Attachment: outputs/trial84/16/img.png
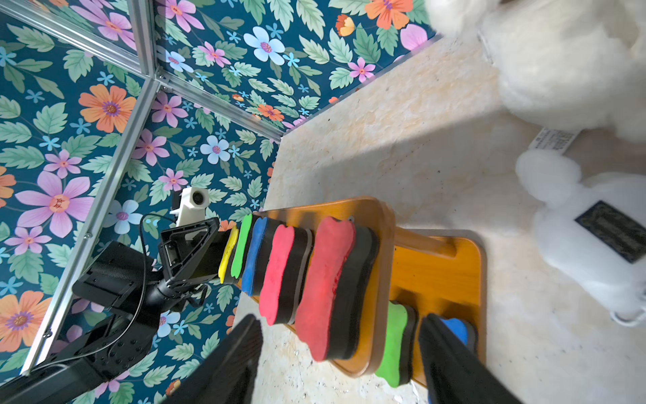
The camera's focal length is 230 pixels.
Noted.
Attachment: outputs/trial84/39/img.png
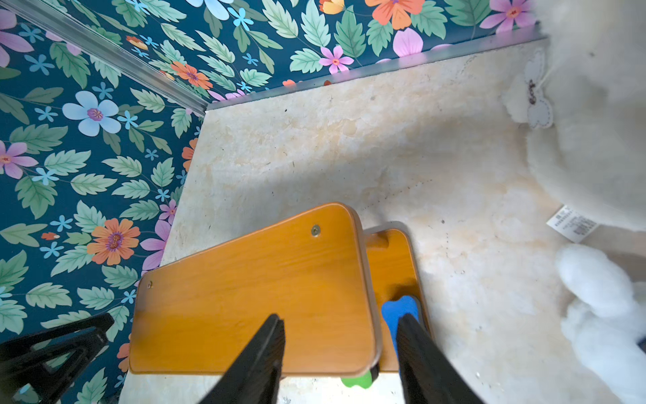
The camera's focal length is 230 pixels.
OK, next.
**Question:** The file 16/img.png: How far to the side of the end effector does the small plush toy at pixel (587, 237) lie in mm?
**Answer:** 154 mm right

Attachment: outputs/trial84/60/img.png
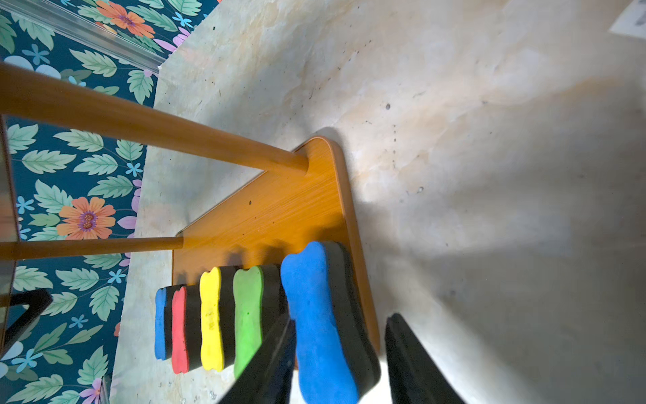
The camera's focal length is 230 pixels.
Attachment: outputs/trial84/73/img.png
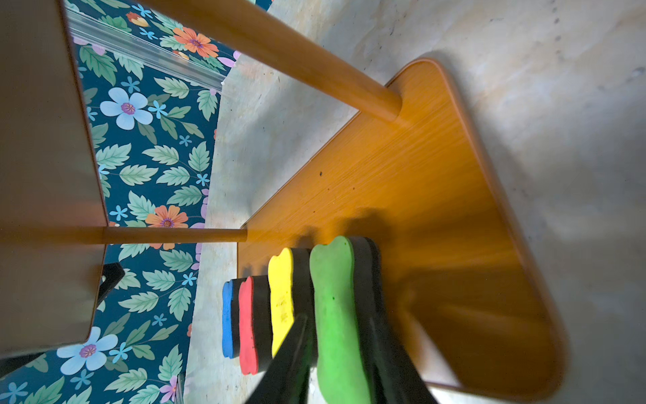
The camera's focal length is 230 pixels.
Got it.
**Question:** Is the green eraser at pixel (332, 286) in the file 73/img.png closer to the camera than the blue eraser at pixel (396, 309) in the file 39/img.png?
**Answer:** Yes

